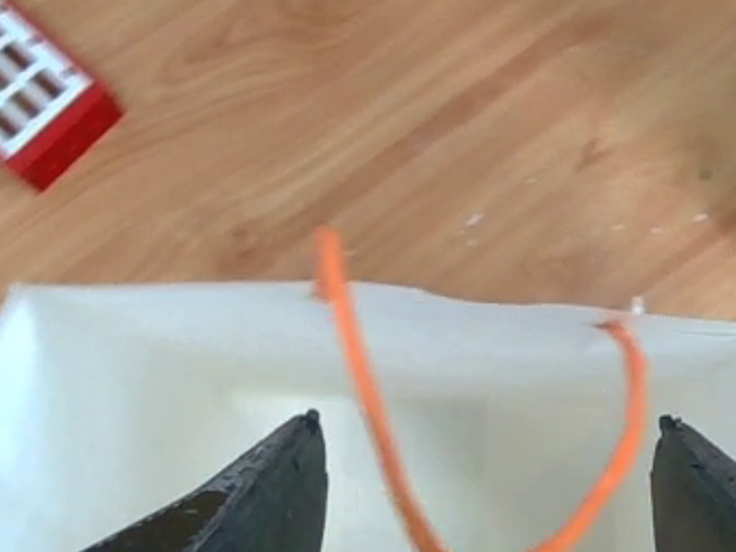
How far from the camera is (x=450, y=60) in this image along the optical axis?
0.535 metres

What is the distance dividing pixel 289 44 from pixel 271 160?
68 mm

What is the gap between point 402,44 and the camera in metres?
0.538

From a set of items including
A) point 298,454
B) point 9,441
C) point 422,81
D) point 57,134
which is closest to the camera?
point 298,454

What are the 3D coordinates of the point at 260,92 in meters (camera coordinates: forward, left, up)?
(0.535, 0.057, 0.100)

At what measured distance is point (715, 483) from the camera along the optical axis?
4.21 inches

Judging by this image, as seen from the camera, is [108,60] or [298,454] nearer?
[298,454]

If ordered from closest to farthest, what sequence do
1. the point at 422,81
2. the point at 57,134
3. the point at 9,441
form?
the point at 9,441 < the point at 57,134 < the point at 422,81

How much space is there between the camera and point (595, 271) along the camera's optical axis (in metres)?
0.504

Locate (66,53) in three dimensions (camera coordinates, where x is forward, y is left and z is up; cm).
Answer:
(50.7, 15.0, 11.2)

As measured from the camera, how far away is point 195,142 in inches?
20.85

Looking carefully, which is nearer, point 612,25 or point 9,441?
point 9,441

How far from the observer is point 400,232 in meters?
0.514

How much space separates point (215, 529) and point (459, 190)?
0.431 metres

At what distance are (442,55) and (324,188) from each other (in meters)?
0.101

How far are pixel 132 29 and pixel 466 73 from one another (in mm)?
184

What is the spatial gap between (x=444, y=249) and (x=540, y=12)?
0.151 meters

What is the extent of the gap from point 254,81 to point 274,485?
44.5cm

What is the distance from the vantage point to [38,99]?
1.649 feet

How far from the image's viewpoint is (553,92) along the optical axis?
52.8 cm

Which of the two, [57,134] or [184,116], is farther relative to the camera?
[184,116]

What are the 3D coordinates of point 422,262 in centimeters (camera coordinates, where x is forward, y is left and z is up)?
(51.0, -3.0, 0.7)

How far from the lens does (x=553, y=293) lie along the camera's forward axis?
0.503 m
